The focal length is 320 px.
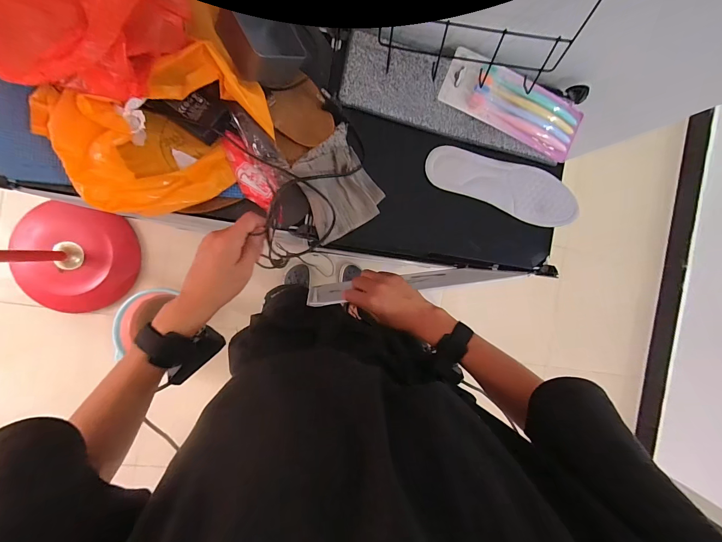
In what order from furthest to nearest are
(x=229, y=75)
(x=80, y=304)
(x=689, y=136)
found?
1. (x=689, y=136)
2. (x=80, y=304)
3. (x=229, y=75)

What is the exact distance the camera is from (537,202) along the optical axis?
53.4 centimetres

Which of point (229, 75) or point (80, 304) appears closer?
point (229, 75)

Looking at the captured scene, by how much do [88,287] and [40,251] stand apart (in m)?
0.189

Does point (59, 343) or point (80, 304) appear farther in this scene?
point (59, 343)

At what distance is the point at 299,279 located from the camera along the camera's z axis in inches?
55.04

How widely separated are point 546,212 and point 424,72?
0.299 metres

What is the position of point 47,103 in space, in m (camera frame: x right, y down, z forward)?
(-0.376, -0.201, 0.384)

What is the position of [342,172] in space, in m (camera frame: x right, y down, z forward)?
(-0.027, -0.143, 0.465)

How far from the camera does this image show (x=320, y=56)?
472 millimetres

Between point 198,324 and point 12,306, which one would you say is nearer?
point 198,324

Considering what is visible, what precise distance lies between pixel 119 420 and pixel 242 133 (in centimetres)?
35.5

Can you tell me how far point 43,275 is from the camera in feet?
3.866

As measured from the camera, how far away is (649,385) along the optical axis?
1821mm

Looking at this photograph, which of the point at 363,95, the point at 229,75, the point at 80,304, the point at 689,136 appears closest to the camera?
the point at 229,75

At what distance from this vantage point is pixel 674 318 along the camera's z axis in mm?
1831

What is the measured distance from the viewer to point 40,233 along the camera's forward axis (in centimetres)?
119.1

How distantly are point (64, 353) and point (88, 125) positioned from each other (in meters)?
1.593

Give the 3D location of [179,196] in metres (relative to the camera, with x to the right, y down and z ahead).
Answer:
(-0.238, -0.098, 0.422)

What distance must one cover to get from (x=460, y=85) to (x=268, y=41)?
292mm

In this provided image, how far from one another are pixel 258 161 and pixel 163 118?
15.0 cm

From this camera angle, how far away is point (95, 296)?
122.9cm

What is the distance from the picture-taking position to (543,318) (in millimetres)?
1761
